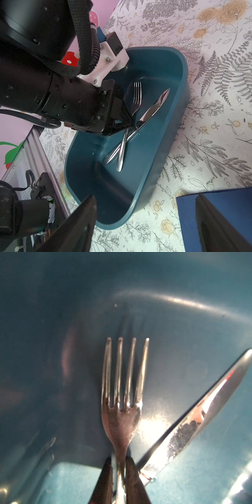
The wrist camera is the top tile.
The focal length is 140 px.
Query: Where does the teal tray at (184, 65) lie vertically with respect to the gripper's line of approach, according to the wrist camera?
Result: Up 0.068 m.
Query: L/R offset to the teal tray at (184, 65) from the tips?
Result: Right 0.051 m.
